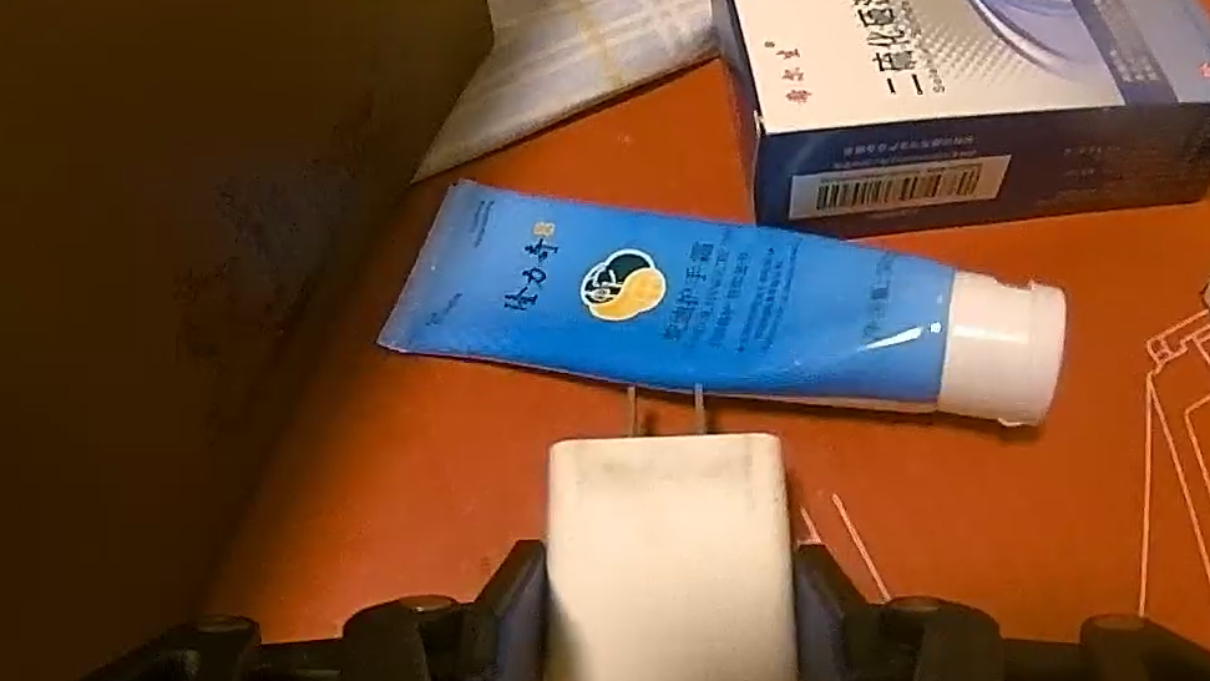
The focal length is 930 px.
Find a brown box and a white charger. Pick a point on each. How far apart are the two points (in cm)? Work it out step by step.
Brown box: pixel (74, 142), depth ~ 10.8 cm
White charger: pixel (669, 581), depth ~ 14.0 cm
Gap in the image plane ~ 10.5 cm
Depth gap = 14.0 - 10.8 = 3.2 cm
Straight-line distance = sqrt(gap in the image plane**2 + depth gap**2) = sqrt(10.5**2 + 3.2**2) = 11.0 cm
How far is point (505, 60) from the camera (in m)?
0.232
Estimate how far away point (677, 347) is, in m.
0.183
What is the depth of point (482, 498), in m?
0.179
